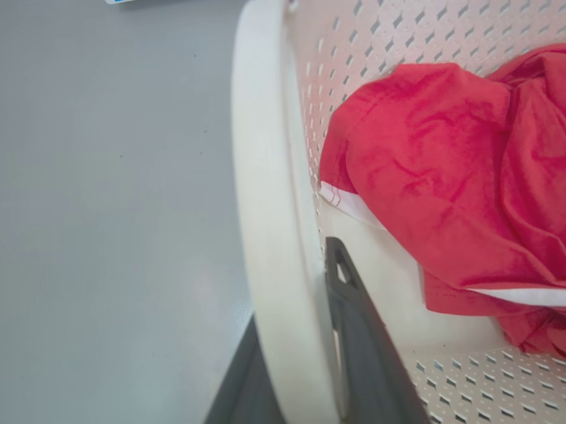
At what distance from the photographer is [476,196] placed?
0.570ft

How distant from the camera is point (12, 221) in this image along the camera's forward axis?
0.412 m

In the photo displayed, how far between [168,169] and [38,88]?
27.1 cm

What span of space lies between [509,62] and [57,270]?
52.7 centimetres

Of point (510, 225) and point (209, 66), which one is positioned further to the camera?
point (209, 66)

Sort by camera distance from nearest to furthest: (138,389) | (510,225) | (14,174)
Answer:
1. (510,225)
2. (138,389)
3. (14,174)

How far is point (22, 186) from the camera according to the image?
1.373ft

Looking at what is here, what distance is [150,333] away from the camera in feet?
1.112

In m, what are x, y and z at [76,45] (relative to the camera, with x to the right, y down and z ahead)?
(-0.305, -0.248, 0.444)

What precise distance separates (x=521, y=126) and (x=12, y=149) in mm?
589

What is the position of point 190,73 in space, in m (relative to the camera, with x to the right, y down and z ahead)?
(-0.124, -0.186, 0.394)

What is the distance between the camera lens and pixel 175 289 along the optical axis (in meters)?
0.328

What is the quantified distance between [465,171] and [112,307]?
1.361 ft

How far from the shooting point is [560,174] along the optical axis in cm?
15.3

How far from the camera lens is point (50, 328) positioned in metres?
0.387

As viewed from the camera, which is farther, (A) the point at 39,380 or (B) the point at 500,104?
(A) the point at 39,380

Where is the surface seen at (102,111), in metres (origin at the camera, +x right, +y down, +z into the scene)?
(-0.247, -0.140, 0.418)

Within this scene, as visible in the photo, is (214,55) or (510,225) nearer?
(510,225)

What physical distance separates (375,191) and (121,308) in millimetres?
351

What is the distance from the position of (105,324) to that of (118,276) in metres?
0.059

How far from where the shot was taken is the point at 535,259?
0.150m

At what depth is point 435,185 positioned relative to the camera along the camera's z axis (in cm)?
17.4

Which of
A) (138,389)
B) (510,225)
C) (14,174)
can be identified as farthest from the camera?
(14,174)
